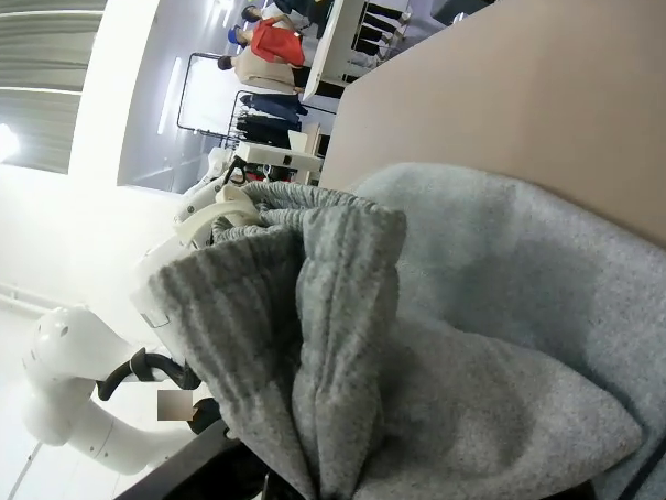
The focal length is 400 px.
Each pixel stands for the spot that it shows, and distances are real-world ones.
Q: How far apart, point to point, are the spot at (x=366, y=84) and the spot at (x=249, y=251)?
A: 0.507 m
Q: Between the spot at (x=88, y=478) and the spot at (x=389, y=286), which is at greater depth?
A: the spot at (x=88, y=478)
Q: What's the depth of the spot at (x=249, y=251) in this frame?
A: 0.092 m
